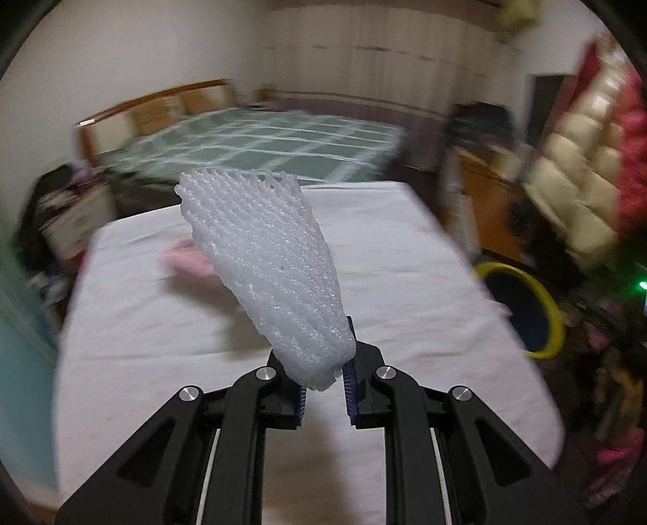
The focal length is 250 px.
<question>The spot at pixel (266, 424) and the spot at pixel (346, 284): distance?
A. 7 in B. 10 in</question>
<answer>B.</answer>
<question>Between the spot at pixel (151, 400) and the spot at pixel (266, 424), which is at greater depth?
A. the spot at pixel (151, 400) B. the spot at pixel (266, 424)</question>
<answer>A.</answer>
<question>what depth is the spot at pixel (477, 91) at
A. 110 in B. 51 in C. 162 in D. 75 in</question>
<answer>D.</answer>
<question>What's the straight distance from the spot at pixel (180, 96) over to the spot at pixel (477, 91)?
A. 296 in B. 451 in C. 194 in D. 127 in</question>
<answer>D.</answer>
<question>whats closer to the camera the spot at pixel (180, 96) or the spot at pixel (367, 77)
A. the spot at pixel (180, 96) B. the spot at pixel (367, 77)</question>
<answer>A.</answer>
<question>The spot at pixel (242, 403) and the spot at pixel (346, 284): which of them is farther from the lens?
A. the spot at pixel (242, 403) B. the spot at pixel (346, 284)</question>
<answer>B.</answer>
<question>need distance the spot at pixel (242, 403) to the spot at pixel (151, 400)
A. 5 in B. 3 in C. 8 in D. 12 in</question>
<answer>C.</answer>
